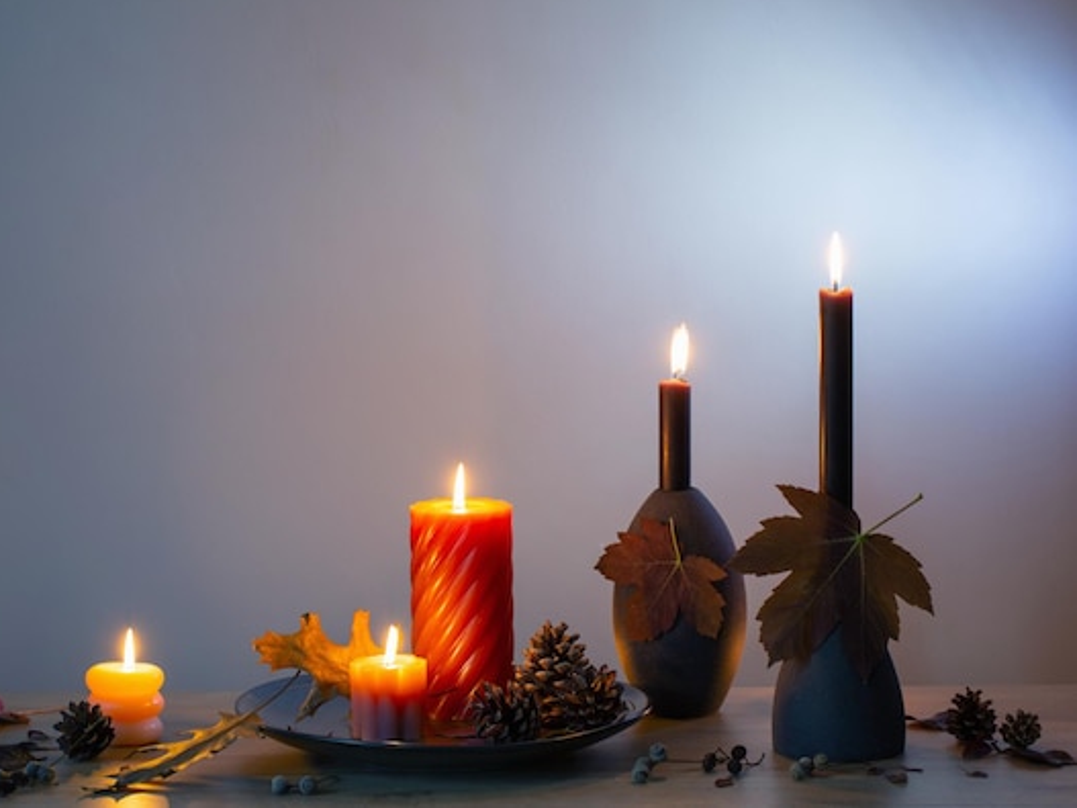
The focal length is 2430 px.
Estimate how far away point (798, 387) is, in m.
2.012
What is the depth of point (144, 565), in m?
2.065
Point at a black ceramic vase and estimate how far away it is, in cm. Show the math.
Location: (681, 647)
Opposite edges: (681, 716), (691, 487)
Size in pixels = sqrt((691 - 681)**2 + (716 - 487)**2) = 229 px
True size ~ 16.0 cm
Depth = focal length * true size / size in pixels = 2430 * 16.0 / 229 = 169.8 cm
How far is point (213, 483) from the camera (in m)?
2.058
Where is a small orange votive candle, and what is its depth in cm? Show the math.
Location: (129, 696)
Opposite edges: (127, 629), (144, 745)
Size in pixels = sqrt((144 - 127)**2 + (745 - 629)**2) = 117 px
True size ~ 8.0 cm
Depth = focal length * true size / size in pixels = 2430 * 8.0 / 117 = 166.2 cm
